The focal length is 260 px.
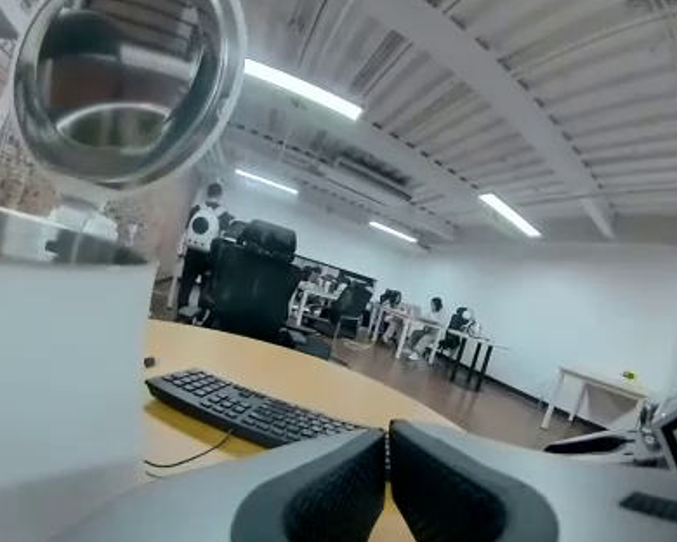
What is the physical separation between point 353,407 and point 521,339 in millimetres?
4090

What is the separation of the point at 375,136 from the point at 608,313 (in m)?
3.730

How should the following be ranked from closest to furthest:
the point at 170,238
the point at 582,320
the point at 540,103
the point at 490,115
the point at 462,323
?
the point at 540,103 < the point at 490,115 < the point at 582,320 < the point at 462,323 < the point at 170,238

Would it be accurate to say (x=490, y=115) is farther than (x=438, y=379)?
No

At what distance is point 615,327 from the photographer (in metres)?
2.106

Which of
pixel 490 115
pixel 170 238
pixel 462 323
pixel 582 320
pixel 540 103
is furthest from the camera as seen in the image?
pixel 170 238

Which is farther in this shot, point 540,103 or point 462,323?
point 462,323

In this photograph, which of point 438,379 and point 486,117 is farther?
point 438,379

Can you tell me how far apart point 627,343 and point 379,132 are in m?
4.037

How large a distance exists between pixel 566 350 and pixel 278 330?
368.2 centimetres

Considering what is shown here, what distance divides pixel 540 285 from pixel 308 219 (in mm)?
4216

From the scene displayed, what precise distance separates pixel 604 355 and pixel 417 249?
170.28 inches

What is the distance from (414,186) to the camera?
13.812 feet

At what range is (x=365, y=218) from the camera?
5.102 m

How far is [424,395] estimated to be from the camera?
259.8cm

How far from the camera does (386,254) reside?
5265 mm

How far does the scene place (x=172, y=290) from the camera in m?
3.540

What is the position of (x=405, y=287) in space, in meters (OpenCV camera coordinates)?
(1.505, 0.364, 5.804)

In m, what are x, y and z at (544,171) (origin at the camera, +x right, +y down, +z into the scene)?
(2.322, -1.250, 2.421)

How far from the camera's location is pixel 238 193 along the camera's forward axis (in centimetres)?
489.3

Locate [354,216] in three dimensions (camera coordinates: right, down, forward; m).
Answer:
(0.302, -1.059, 5.067)

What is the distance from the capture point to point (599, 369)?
7.071 feet

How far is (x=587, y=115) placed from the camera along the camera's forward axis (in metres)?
1.450
